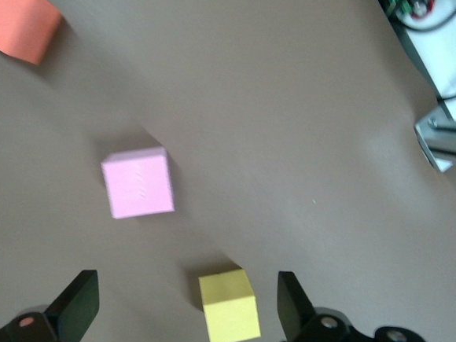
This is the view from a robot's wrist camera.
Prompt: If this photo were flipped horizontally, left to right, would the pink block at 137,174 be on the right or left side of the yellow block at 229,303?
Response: right

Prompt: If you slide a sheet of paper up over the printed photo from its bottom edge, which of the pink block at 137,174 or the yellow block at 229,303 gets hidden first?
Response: the yellow block

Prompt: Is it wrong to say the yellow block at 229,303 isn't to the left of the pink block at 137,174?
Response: no

